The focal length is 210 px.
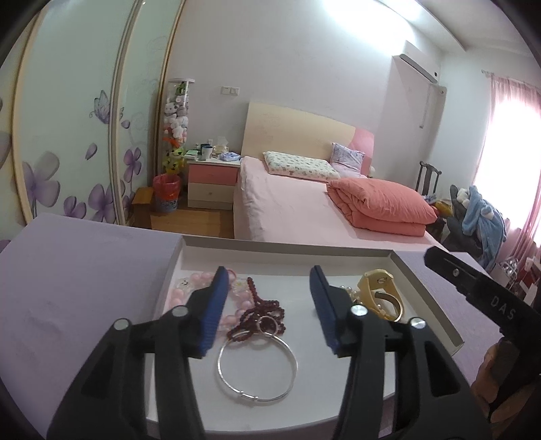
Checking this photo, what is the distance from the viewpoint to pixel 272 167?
163.9 cm

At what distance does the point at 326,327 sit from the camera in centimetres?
8.1

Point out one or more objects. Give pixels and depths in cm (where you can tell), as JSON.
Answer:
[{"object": "pink bed", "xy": [304, 210], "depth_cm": 119.6}, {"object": "bedside cabinet", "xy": [211, 184], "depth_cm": 175.7}, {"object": "dark red bead string", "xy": [250, 316]}, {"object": "silver bangle", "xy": [258, 369]}, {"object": "white tray", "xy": [287, 248], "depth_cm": 26.7}, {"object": "small silver ring", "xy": [270, 325]}]

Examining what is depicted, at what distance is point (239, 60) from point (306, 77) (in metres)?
0.682

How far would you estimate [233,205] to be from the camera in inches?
69.48

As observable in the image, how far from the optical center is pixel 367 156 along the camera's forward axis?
2124 millimetres

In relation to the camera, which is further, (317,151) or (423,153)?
(423,153)

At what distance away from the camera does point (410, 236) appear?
1.180 meters

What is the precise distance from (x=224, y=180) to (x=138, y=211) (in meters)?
0.782

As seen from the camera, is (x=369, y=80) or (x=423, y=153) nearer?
(x=369, y=80)

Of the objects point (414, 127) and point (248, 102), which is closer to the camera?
point (248, 102)

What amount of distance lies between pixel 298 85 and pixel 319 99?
0.878ft

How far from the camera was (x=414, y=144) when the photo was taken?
225.0 cm

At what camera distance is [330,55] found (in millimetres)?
1602

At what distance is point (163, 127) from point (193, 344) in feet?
6.615

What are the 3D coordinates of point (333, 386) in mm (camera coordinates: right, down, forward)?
(56, 146, 133)

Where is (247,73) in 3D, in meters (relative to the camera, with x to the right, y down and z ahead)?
(-0.212, -1.409, 1.622)

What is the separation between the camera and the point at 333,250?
0.921 feet
